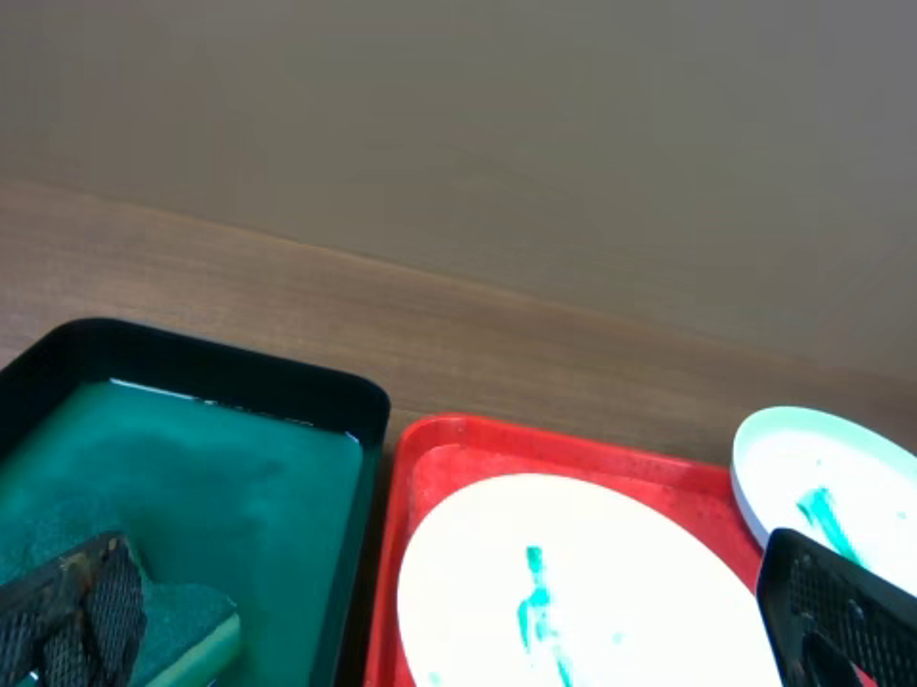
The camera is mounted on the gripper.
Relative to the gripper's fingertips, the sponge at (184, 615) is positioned 0.098 metres to the left, 0.117 metres down and 0.089 metres forward.
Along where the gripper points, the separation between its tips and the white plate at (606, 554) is 0.183 metres.
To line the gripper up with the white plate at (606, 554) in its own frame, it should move 0.085 metres to the right and 0.180 metres down.
